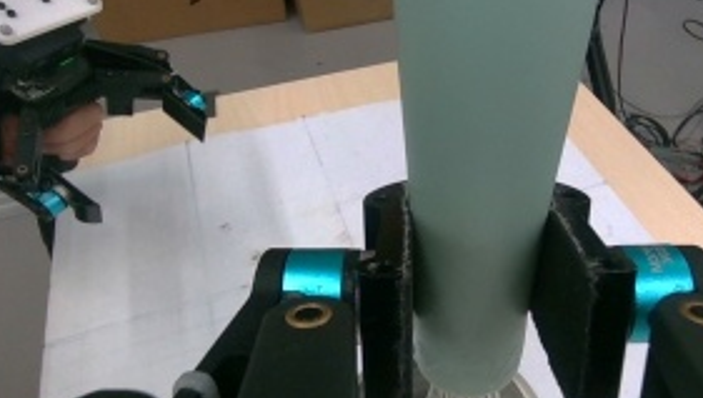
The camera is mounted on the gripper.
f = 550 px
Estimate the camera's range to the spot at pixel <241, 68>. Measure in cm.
about 187.9 centimeters
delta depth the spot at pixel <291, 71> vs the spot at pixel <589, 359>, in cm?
about 177.9 centimeters
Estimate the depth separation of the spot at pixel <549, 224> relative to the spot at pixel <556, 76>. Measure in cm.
about 2.1 centimeters
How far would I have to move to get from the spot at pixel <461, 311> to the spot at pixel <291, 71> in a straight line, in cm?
about 182.9 centimeters
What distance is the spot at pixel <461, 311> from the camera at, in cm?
about 9.3 centimeters
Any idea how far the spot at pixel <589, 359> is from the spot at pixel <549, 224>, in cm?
about 2.3 centimeters
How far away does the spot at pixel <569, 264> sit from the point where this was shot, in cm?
about 7.9 centimeters
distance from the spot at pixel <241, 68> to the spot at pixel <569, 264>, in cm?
about 189.5 centimeters
